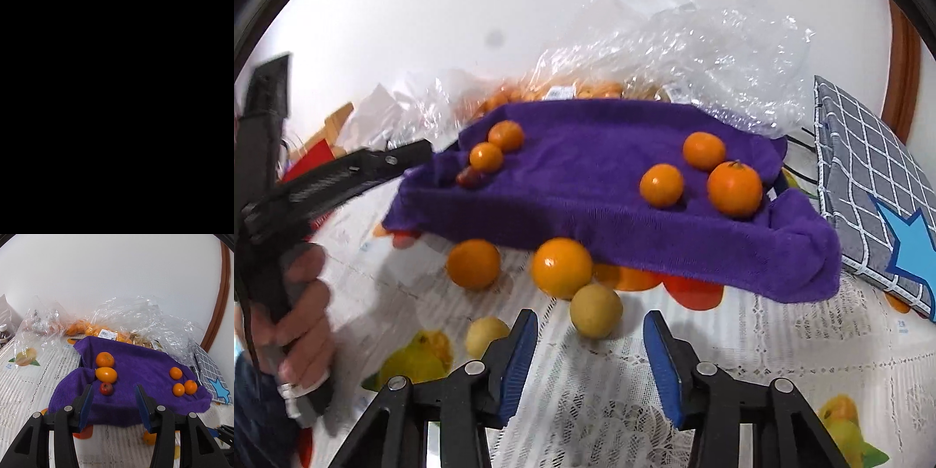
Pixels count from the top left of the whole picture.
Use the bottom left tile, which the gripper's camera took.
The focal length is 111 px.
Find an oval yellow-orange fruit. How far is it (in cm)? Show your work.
Position in the image: (106, 374)
Endpoints: (95, 373), (117, 376)
Size in pixels = √((117 - 95)² + (376 - 373)²) = 22 px
Actual size ≈ 4.2 cm
Depth = focal length · actual size / size in pixels = 111 · 4.2 / 22 = 21.2 cm
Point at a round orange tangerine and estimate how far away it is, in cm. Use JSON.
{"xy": [105, 359], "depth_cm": 23.3}
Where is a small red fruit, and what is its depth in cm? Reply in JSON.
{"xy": [106, 388], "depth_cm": 18.1}
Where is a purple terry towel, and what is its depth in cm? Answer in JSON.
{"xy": [134, 370], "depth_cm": 27.6}
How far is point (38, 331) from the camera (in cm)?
23.6
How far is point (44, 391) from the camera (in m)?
0.16
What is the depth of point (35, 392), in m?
0.15
